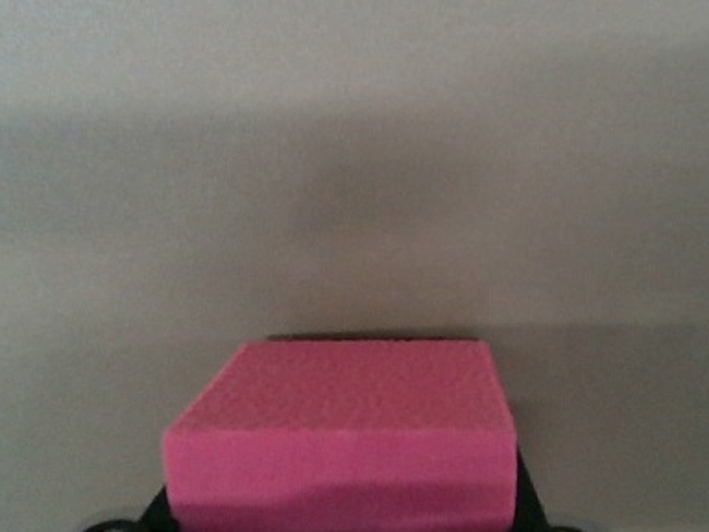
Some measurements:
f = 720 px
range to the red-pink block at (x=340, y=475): 118 millimeters
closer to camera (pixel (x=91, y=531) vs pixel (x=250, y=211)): pixel (x=91, y=531)
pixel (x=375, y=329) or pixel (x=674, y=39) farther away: pixel (x=375, y=329)
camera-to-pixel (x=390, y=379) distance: 140 millimeters
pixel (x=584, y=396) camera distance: 176 millimeters
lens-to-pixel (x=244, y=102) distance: 156 millimeters
